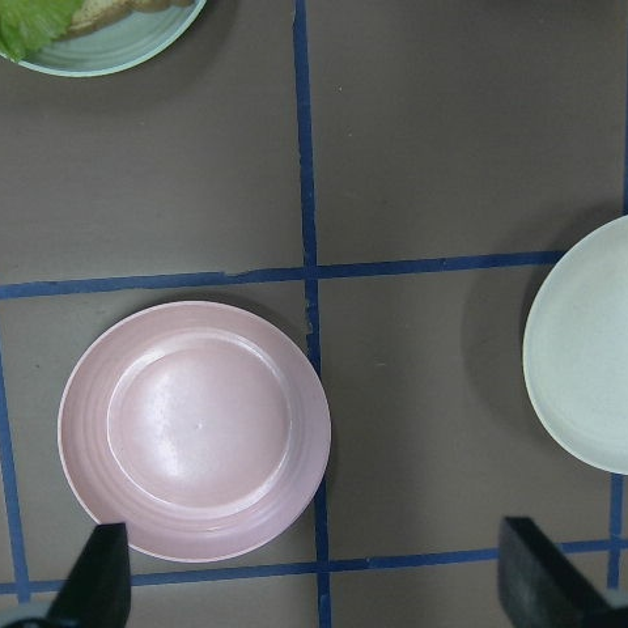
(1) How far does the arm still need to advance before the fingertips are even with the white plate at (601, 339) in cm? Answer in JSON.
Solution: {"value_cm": 31.3}
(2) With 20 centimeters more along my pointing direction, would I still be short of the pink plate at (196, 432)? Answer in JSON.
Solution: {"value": true}
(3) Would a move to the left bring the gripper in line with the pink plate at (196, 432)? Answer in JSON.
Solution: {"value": true}
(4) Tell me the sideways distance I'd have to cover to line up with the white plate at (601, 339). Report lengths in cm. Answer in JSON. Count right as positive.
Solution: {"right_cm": 24.7}
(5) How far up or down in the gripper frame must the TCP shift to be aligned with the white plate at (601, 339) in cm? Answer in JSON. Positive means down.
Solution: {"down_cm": -0.5}
